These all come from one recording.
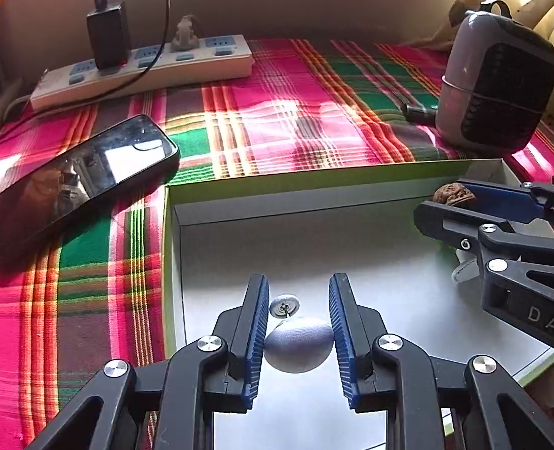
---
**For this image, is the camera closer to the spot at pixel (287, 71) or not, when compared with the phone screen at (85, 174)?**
no

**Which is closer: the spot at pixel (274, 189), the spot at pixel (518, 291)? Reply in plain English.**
Looks like the spot at pixel (518, 291).

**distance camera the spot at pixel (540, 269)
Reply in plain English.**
I'd estimate 7.4 cm.

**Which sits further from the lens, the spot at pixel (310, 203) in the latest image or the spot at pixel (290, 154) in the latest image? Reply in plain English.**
The spot at pixel (290, 154) in the latest image is deeper.

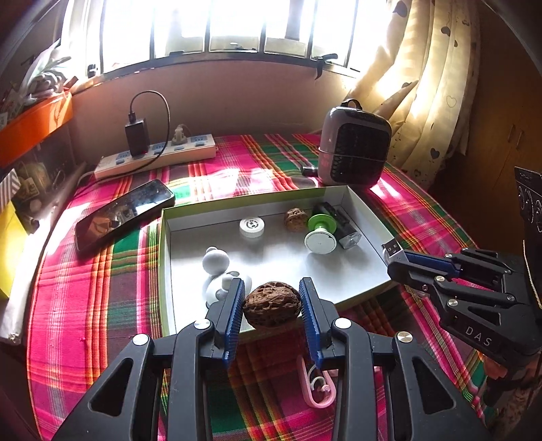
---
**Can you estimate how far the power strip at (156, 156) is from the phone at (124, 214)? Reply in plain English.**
That's roughly 14.8 cm.

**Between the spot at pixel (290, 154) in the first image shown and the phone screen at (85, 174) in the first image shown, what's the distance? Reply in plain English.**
About 15.5 cm, straight-line.

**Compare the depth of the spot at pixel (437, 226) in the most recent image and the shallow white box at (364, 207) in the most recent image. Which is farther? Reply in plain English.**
It's the spot at pixel (437, 226) in the most recent image.

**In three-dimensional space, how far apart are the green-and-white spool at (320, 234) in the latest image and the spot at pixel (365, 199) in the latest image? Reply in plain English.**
roughly 16.2 cm

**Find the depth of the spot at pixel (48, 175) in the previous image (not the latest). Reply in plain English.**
Roughly 19.1 cm.

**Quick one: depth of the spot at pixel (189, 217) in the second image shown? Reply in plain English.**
22.4 cm from the camera.

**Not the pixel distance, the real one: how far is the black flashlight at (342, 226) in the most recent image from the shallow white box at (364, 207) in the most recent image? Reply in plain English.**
4.6 cm

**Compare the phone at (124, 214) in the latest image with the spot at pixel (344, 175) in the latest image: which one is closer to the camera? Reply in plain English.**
The phone at (124, 214) in the latest image.

